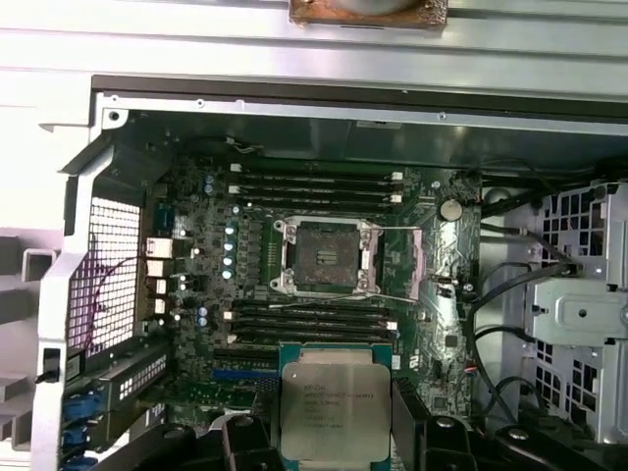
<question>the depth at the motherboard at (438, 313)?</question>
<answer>About 36.5 centimetres</answer>
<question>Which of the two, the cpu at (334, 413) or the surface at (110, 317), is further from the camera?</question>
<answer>The surface at (110, 317)</answer>
